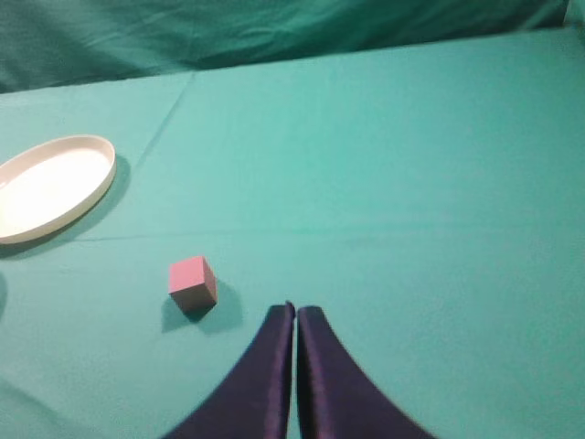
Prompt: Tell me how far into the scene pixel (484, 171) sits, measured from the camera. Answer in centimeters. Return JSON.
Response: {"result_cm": 41.8}

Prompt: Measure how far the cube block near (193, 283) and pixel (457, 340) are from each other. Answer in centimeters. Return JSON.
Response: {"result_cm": 19.9}

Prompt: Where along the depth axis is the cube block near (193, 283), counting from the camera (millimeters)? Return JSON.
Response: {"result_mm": 355}

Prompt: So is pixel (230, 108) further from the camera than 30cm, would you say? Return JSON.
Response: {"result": true}

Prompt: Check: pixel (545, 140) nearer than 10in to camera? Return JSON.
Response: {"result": false}

